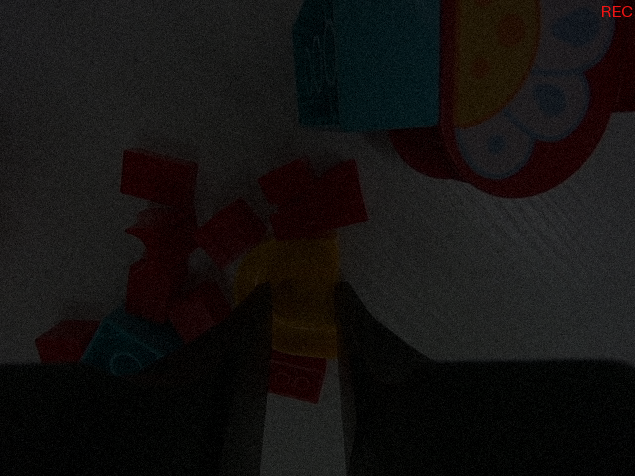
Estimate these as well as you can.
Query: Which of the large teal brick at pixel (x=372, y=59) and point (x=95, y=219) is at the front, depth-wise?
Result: the large teal brick at pixel (x=372, y=59)
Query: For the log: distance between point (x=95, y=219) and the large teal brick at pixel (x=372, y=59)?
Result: roughly 130 mm
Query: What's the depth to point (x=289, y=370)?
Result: roughly 157 mm
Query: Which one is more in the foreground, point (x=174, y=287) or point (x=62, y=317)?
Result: point (x=174, y=287)
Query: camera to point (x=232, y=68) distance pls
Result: roughly 131 mm
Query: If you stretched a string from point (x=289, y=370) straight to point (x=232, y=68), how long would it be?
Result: roughly 114 mm
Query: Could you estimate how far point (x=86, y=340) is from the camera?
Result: roughly 156 mm
